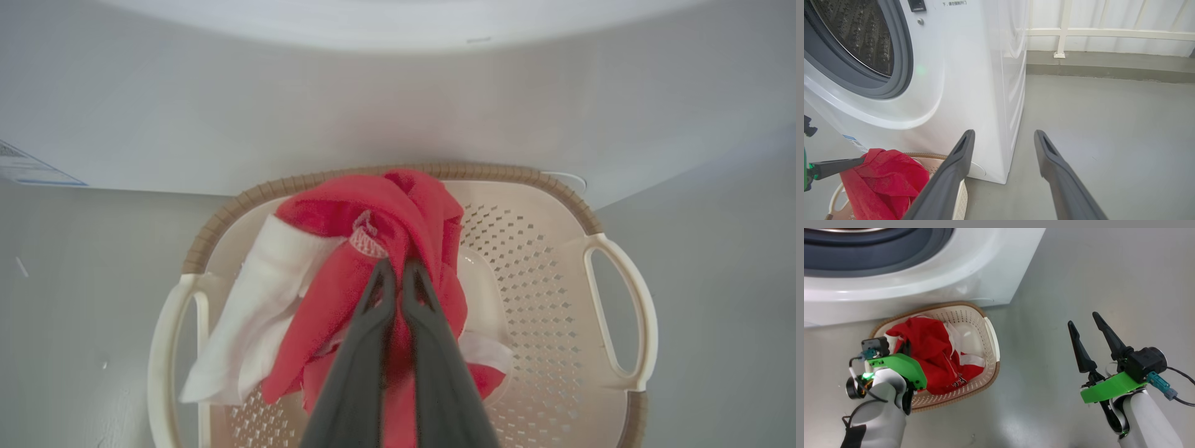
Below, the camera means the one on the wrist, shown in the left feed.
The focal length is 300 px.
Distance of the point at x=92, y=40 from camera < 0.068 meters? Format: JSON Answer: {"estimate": false}
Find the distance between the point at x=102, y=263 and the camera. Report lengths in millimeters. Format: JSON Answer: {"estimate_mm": 300}
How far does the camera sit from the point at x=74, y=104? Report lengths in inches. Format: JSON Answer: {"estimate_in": 7.2}
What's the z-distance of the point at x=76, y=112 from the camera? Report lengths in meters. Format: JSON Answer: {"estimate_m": 0.192}
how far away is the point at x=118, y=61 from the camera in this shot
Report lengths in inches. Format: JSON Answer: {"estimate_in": 6.0}
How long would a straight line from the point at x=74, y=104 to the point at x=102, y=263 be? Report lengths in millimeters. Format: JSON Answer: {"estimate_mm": 189}
